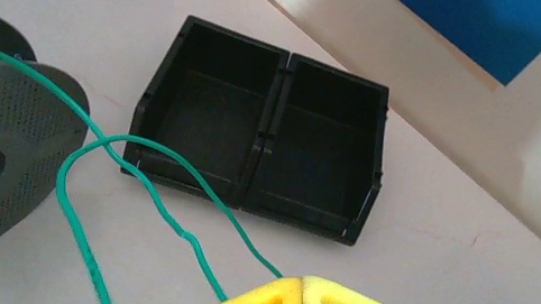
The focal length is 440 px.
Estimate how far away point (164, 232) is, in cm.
42.5
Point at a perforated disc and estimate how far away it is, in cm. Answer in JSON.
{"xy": [8, 134], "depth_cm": 30.6}
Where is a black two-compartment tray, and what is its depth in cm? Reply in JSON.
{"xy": [322, 136], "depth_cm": 54.2}
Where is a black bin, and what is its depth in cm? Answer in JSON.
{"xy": [317, 181], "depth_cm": 50.5}
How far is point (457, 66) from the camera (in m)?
0.519
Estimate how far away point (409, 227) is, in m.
0.508
